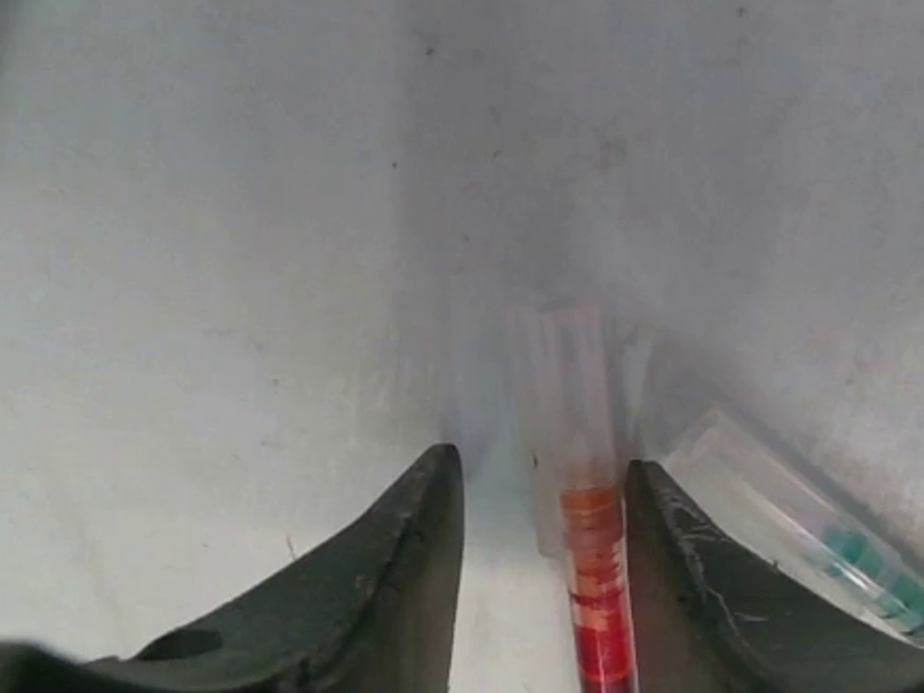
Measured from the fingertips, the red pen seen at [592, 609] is 3 centimeters away.
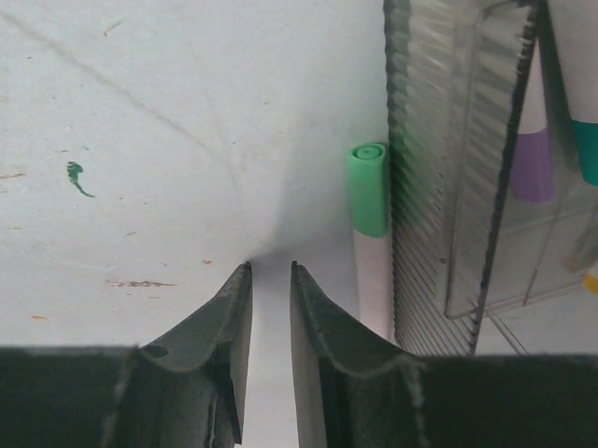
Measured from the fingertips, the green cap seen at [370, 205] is 4 centimeters away.
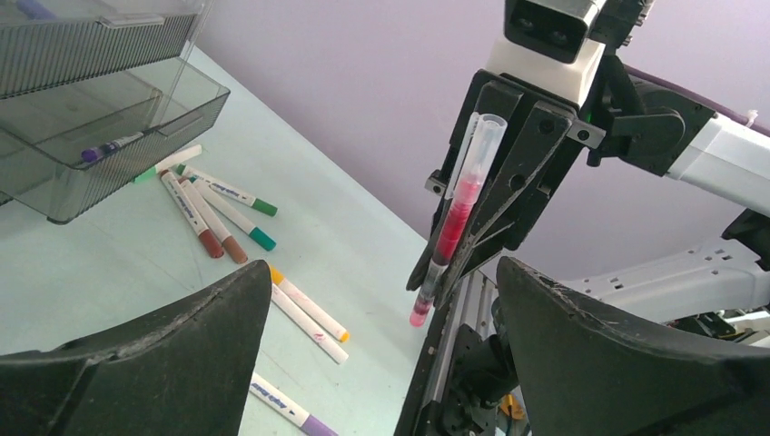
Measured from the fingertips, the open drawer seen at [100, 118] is 34 centimeters away.
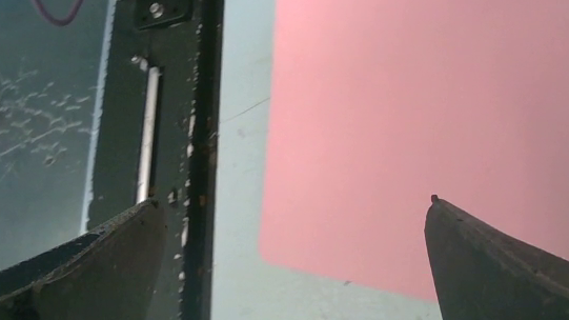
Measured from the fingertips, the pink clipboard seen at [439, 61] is 18 centimeters away.
